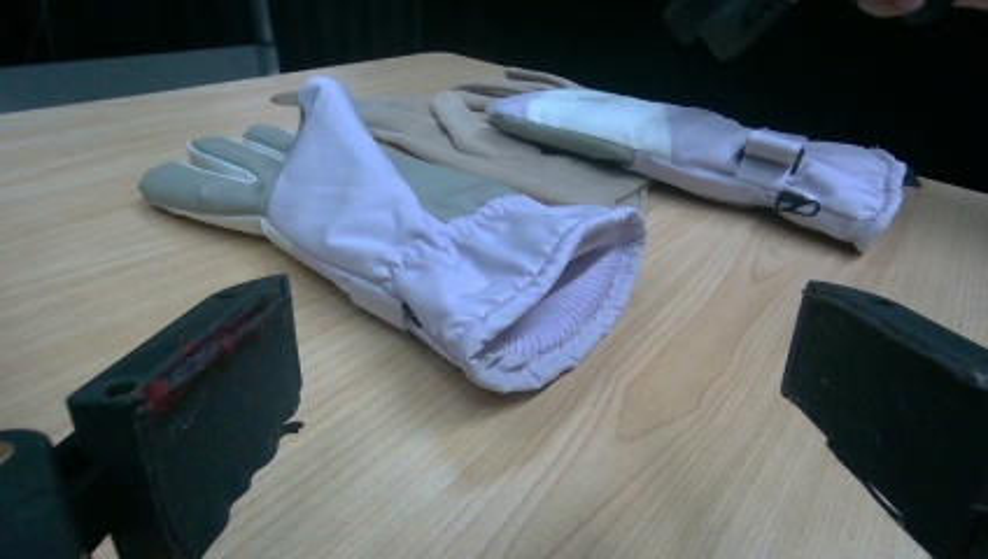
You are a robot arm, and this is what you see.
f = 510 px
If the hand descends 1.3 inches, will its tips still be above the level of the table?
yes
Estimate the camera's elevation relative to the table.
5.1 inches
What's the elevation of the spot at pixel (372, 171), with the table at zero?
1.9 inches
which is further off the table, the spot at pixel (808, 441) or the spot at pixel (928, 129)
the spot at pixel (928, 129)
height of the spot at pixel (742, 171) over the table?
1.1 inches
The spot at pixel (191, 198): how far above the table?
0.6 inches
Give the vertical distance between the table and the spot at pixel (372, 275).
1.0 inches
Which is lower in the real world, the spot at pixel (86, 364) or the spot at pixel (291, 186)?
the spot at pixel (86, 364)
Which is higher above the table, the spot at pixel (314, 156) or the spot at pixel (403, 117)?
the spot at pixel (314, 156)
